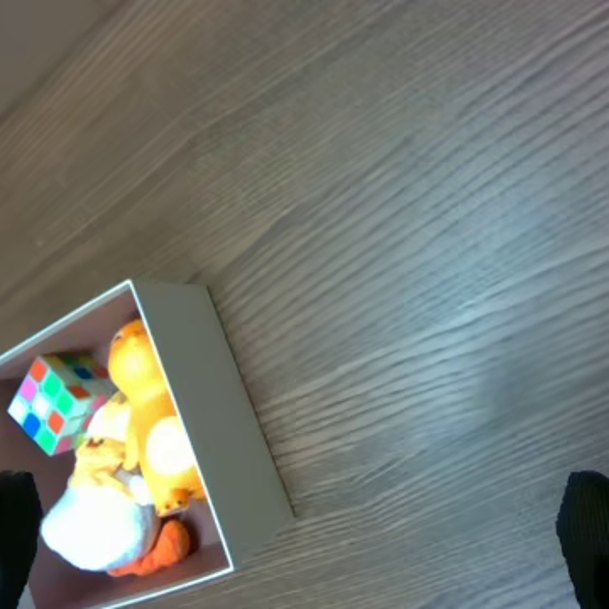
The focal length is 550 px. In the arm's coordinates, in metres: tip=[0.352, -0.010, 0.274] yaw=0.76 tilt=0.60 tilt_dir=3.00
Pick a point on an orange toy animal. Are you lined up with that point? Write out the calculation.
Orange toy animal: pixel (158, 442)
Going straight down, the gripper lands at: (465, 368)
Gap right in the image ≈ -0.191 m
Gap up in the image ≈ -0.052 m
Image right, in the arm's axes = (cos(yaw), sin(yaw)) = (cos(0.76), sin(0.76)) = (0.725, 0.689)
Image up, in the arm's axes = (-sin(yaw), cos(yaw)) = (-0.689, 0.725)
Move = gap right × image right + gap up × image up = -0.191 × (0.725, 0.689) + (-0.052) × (-0.689, 0.725) = (-0.103, -0.169) m
Goal = tip + move = (0.352, -0.010) + (-0.103, -0.169) = (0.249, -0.179) m
Length of the move = √((-0.103)² + (-0.169)²) = 0.198 m
Lined up (within 0.02 m)? 0.198 ≥ 0.02, so no
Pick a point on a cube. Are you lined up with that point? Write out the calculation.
Cube: pixel (68, 388)
Going straight down, the gripper lands at: (465, 368)
Gap right in the image ≈ -0.289 m
Gap up in the image ≈ -0.022 m
Image right, in the arm's axes = (cos(yaw), sin(yaw)) = (cos(0.76), sin(0.76)) = (0.725, 0.689)
Image up, in the arm's axes = (-sin(yaw), cos(yaw)) = (-0.689, 0.725)
Move = gap right × image right + gap up × image up = -0.289 × (0.725, 0.689) + (-0.022) × (-0.689, 0.725) = (-0.194, -0.215) m
Goal = tip + move = (0.352, -0.010) + (-0.194, -0.215) = (0.158, -0.225) m
Length of the move = √((-0.194)² + (-0.215)²) = 0.290 m
Lined up (within 0.02 m)? 0.290 ≥ 0.02, so no
